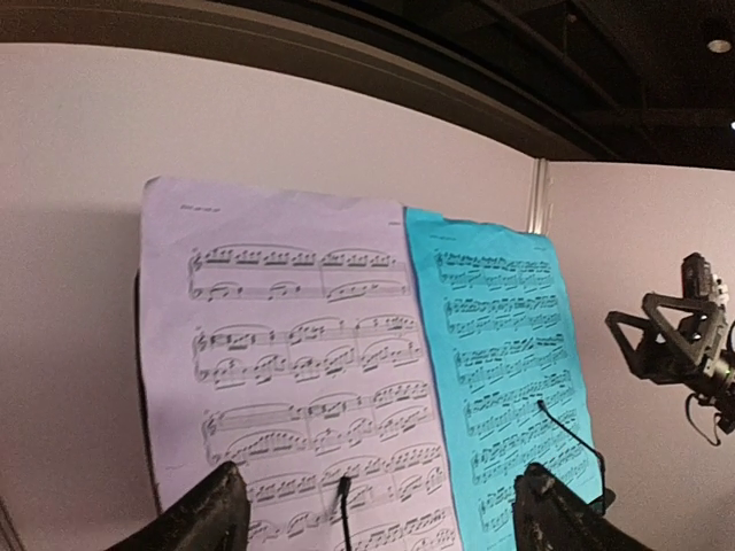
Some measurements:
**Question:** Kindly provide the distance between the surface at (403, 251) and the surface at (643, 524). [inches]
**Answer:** 35.9 in

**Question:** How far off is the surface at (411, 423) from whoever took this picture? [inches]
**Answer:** 9.8 in

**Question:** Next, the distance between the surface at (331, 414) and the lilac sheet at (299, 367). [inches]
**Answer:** 1.4 in

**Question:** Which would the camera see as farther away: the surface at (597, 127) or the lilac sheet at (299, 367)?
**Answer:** the surface at (597, 127)

